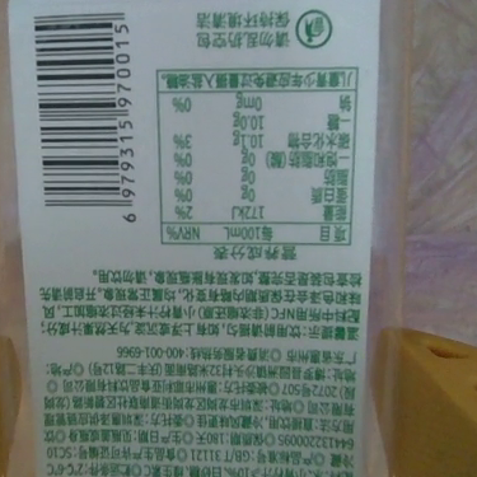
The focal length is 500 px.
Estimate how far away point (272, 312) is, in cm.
7.7
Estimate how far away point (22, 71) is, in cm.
7.6
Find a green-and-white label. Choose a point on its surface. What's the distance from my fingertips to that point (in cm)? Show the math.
Where the fingertips would meet: pixel (191, 353), depth ≈ 9.4 cm
Green-and-white label: pixel (196, 117), depth ≈ 7.5 cm
Ahead = object depth - fingertip depth = 7.5 - 9.4 = -1.9 cm
Right of the fingertips ≈ 0.1 cm
Down from the fingertips ≈ -4.2 cm
Total distance = sqrt(ahead^2 + right^2 + down^2) = sqrt((-1.9)^2 + 0.1^2 + (-4.2)^2) = 4.6 cm
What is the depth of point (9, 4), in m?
0.074
